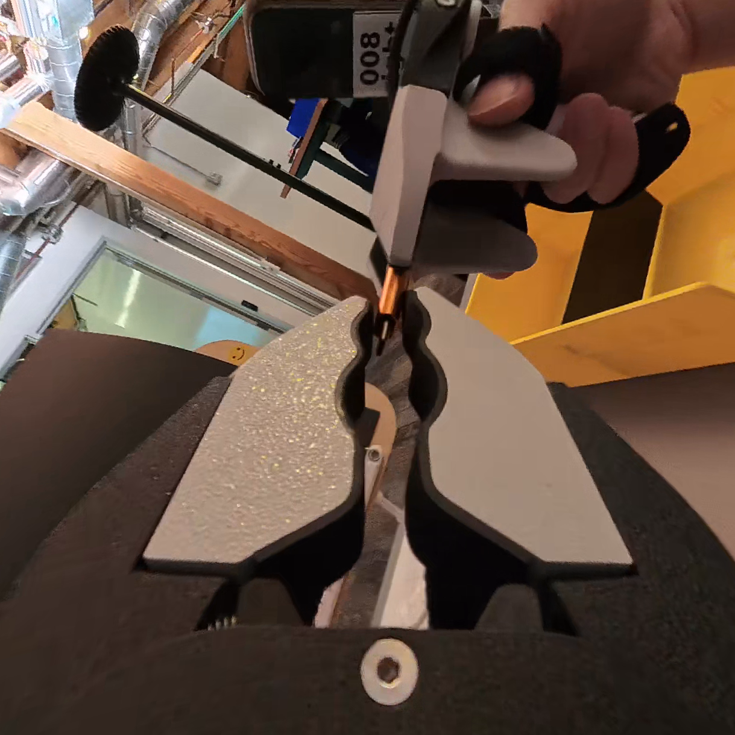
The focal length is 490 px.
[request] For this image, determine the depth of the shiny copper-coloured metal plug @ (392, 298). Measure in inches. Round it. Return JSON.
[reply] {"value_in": 5}
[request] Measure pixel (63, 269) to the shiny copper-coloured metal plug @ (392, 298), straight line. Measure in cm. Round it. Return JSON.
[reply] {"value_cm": 451}
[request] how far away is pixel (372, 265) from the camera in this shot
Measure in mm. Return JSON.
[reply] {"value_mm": 156}
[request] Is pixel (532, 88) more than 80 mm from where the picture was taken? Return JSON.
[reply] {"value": true}
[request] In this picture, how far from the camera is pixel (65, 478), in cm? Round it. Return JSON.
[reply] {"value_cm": 49}
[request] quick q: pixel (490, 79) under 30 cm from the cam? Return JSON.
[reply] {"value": true}
